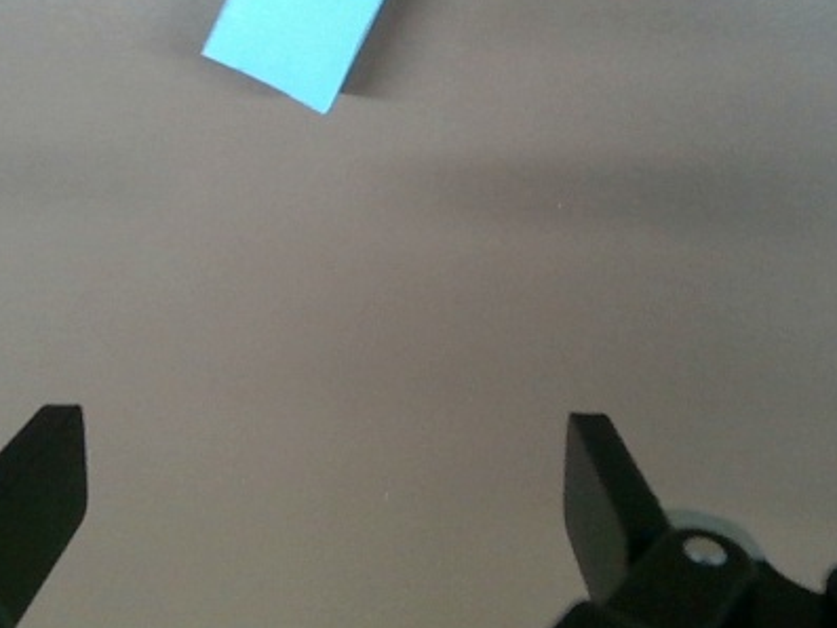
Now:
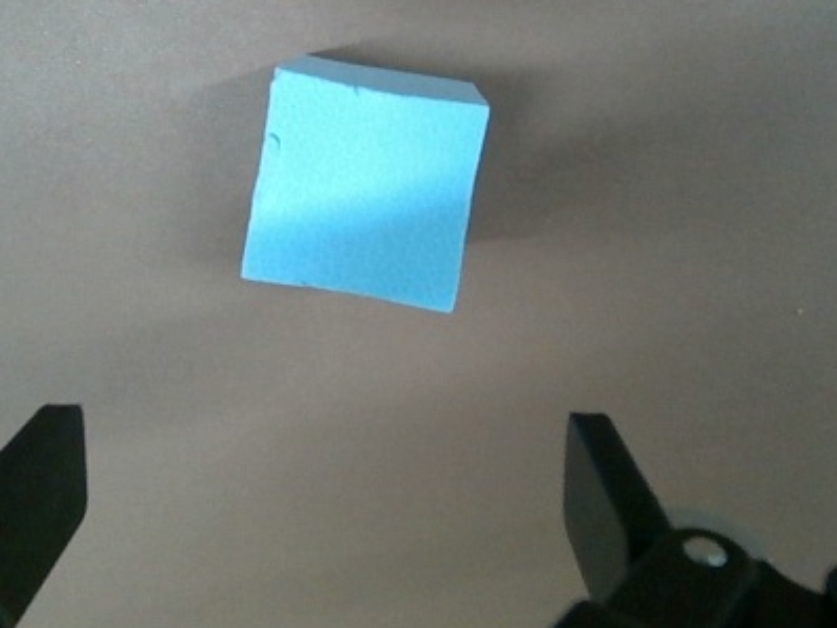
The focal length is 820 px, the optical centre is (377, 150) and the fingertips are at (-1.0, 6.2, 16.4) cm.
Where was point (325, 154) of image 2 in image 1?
out of view
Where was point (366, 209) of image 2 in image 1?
[291, 32]
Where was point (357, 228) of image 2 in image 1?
[282, 43]
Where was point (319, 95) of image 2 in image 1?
out of view
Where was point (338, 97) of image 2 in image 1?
out of view
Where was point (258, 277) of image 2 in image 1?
[212, 55]
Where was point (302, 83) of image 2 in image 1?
out of view
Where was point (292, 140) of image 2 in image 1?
out of view
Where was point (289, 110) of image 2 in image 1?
out of view
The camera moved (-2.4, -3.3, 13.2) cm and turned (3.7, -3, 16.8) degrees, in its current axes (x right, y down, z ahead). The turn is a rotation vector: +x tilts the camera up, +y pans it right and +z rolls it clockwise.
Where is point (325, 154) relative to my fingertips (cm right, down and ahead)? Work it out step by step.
In image 1: out of view, so can't triangulate
Depth: about 21.2 cm
Right of the camera = (x - centre x) * depth / focal length = (325 - 377) * 21.2 / 820 = -1.3 cm
Down from the camera = (y - centre y) * depth / focal length = (154 - 150) * 21.2 / 820 = 0.1 cm
From the fingertips = (right, down, depth) - fingertips = (-1.3, 0.1, 21.2) - (-1.0, 6.2, 16.4) = (-0.3, -6.1, 4.8) cm
Would the fingertips close on that exact spot? no
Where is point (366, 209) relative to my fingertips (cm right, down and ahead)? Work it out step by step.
In image 1: (291, 32)
Lens distortion: small
Corrected for the turn = (291, 32) rotated by (-3.7, 3, -16.8) degrees = (312, 109)
Parallax in y = 109 - 209 = -100 px
Pixels from centre = 109 - 150 = -41 px
Depth = (focal length * move down - pixels from centre * move ahead) / parallax = (820 * (-3.3) - (-41) * 13.2) / (-100) = (-2706 - (-541.2)) / (-100) = -2164.8 / (-100) = 21.6 cm
Right of the camera = (x - centre x) * depth / focal length = (366 - 377) * 21.6 / 820 = -0.3 cm
Down from the camera = (y - centre y) * depth / focal length = (209 - 150) * 21.6 / 820 = 1.6 cm
From the fingertips = (right, down, depth) - fingertips = (-0.3, 1.6, 21.6) - (-1.0, 6.2, 16.4) = (0.7, -4.6, 5.2) cm
Would the fingertips close on that exact spot? no
